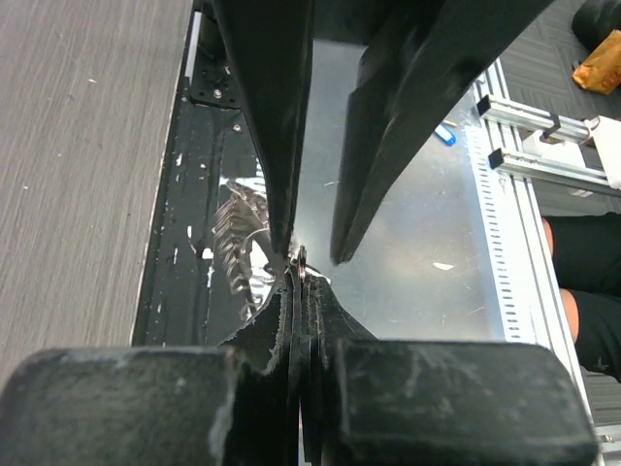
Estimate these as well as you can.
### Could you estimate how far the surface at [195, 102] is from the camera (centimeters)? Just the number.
49.6

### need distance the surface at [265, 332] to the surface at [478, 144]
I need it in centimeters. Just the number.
66.4

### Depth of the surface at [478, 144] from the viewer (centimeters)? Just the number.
65.2

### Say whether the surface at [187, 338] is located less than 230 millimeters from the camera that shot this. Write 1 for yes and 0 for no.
0

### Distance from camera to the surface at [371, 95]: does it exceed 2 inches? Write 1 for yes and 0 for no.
1

